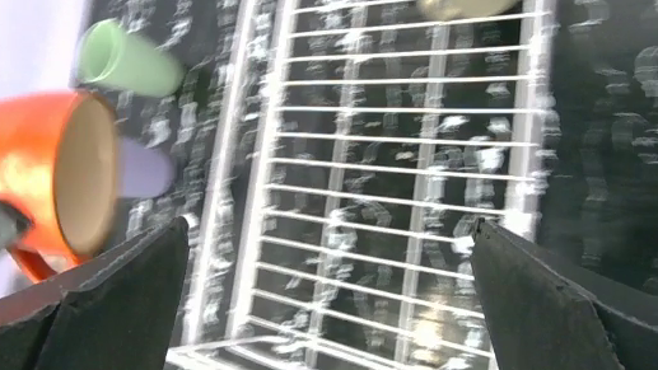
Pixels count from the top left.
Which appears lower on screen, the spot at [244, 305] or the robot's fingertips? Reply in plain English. In the 2D image, the spot at [244, 305] appears lower than the robot's fingertips.
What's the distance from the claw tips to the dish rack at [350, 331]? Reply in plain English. The fingertips are 35.0 cm from the dish rack.
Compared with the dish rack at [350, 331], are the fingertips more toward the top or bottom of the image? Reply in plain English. The fingertips are nearer the top of the image than the dish rack at [350, 331].
